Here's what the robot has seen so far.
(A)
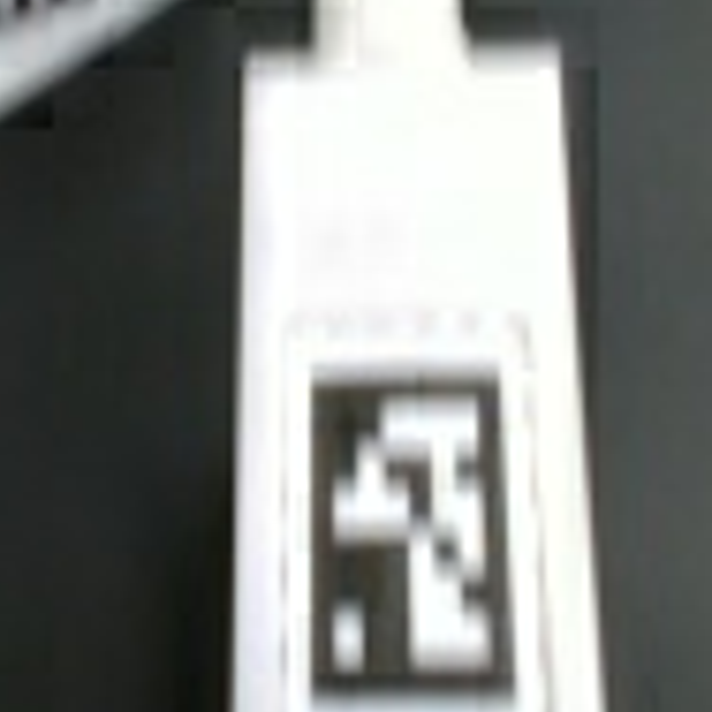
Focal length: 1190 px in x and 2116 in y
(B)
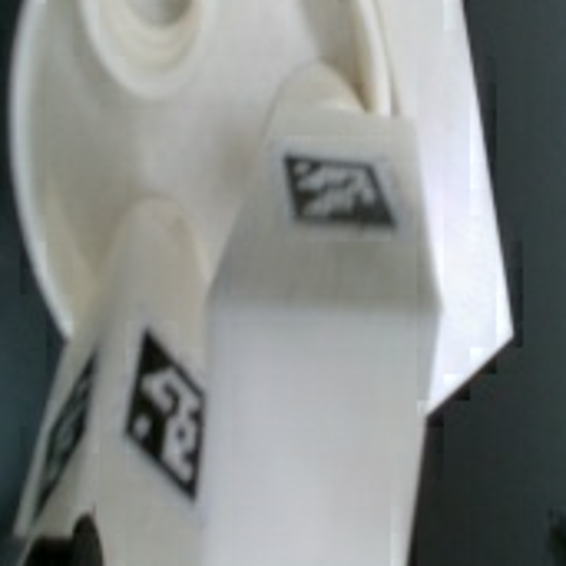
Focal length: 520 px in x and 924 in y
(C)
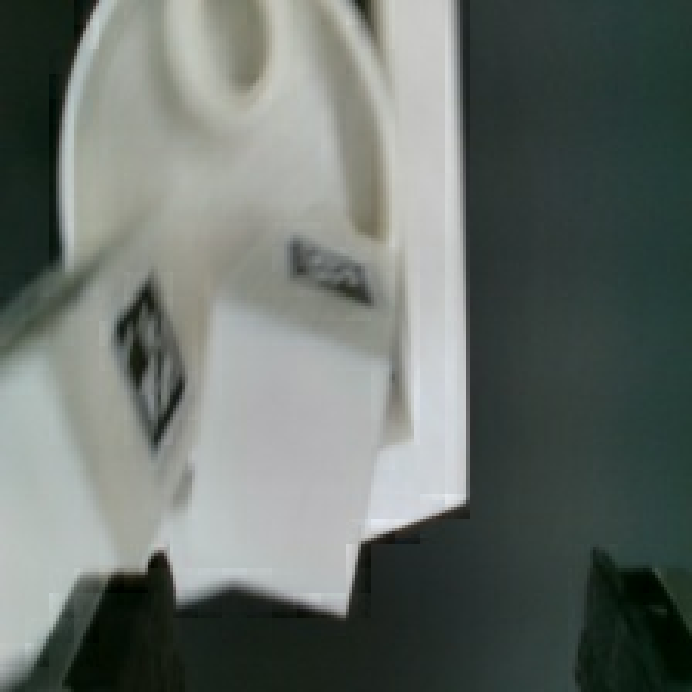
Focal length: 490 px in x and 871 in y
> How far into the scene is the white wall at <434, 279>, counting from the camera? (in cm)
16.3 cm
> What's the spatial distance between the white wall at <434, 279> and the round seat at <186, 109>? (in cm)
8.8 cm
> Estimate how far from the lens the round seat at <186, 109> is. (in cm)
16.1 cm
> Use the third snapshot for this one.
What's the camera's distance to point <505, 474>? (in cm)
22.0 cm
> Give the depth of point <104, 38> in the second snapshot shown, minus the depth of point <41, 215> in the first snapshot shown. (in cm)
-3.7 cm
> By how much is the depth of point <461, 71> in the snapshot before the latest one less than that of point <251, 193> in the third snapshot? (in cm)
2.5 cm
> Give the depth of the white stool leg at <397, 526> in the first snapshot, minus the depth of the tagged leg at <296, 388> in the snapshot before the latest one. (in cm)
3.9 cm
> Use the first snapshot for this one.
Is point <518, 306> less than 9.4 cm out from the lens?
no
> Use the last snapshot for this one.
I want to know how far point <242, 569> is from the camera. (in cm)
10.9 cm
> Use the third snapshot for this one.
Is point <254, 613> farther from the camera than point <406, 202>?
yes
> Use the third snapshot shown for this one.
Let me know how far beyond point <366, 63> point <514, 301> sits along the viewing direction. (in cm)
4.0 cm
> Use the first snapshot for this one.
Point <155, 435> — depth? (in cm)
15.8 cm
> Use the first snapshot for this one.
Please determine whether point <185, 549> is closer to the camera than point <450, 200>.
no
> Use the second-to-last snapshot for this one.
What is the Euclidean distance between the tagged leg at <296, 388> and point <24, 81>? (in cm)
9.3 cm
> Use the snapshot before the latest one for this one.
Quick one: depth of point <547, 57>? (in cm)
18.0 cm
